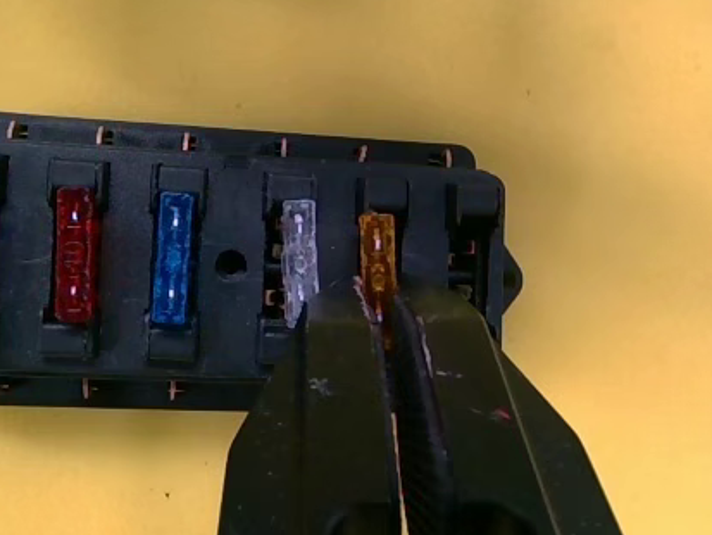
Input: Quick one: depth of point <223, 7>, in millimeters? Leave out the unit.
Output: 131
Input: Depth of point <112, 213> from the viewer, in millimeters? Leave out the unit.
Output: 101
Input: Roughly how far is point <223, 7> from point <174, 147> in the actual scene, in millimeters? Leave out the unit.
Output: 34
Input: What is the depth value of point <504, 463>, in millimeters? Leave out the unit.
Output: 63
Input: Estimate depth: point <640, 75>. I need it in millimeters. Leave out the unit.
Output: 148
Input: What's the depth to point <252, 309>, in millimeters? Leave out the unit.
Output: 103
Input: How far from point <252, 309> is point <112, 213>, in millimeters? Leave out the unit.
Output: 26
